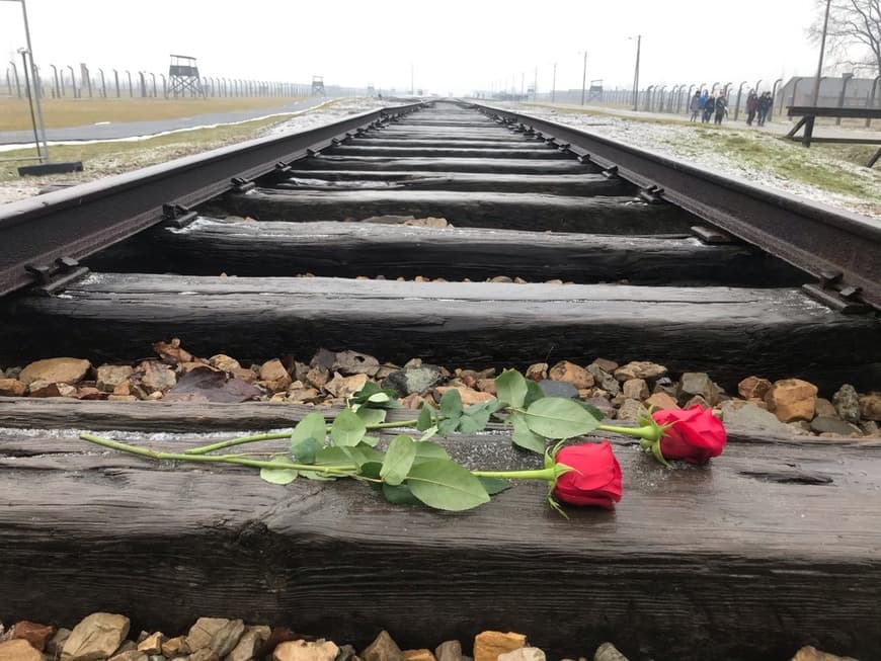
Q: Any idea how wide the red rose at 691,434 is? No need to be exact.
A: 5 centimetres
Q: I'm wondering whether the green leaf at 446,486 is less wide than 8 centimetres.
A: yes
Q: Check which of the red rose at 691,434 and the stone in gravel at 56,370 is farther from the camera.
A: the stone in gravel
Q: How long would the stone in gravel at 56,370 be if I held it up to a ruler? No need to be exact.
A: 8 centimetres
